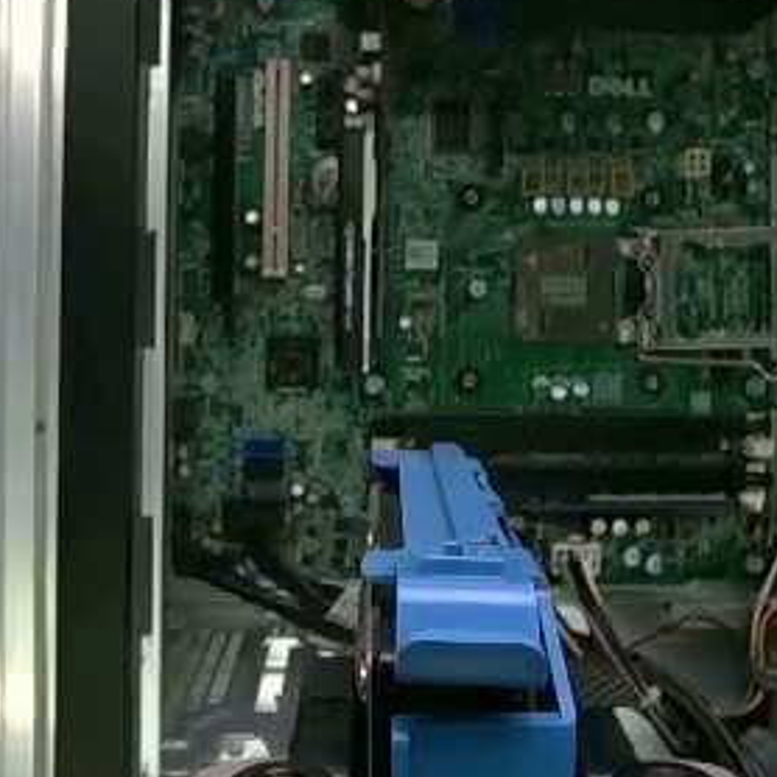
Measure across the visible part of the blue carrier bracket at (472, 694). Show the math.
Real size ≈ 2.3 cm
Opposite edges: (376, 701), (568, 688)
Apparent size = sqrt((568 - 376)^2 + (701 - 688)^2) = 192 px
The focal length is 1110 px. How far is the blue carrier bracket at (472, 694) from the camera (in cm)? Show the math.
Distance from the camera = focal length * real size / apparent size = 1110 * 2.3 / 192 = 13.3 cm
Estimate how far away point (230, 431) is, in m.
0.445
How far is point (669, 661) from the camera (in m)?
0.455
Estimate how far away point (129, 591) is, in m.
0.293
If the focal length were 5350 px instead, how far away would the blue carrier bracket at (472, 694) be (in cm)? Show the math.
Distance from the camera = focal length * real size / apparent size = 5350 * 2.3 / 192 = 64.1 cm
